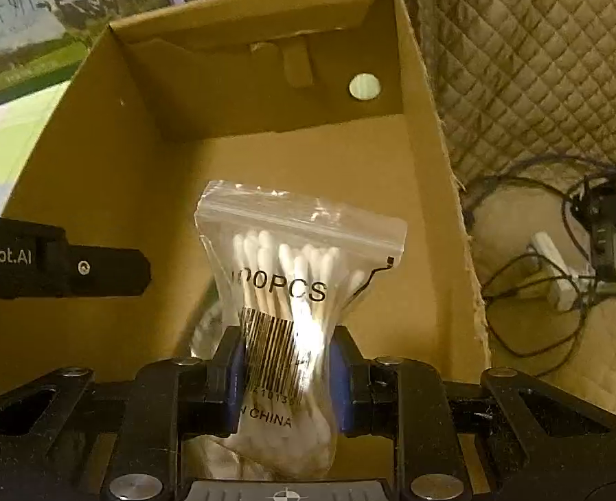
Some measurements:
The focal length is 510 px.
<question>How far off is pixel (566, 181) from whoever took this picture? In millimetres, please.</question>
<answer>728 mm</answer>
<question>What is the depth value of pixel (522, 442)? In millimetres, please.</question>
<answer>68 mm</answer>
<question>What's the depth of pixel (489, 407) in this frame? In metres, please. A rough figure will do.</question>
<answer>0.08 m</answer>
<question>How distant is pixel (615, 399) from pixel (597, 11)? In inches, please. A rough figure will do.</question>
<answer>19 in</answer>
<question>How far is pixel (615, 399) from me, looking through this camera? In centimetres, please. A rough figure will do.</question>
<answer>55 cm</answer>
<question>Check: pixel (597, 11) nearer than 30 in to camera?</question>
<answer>yes</answer>
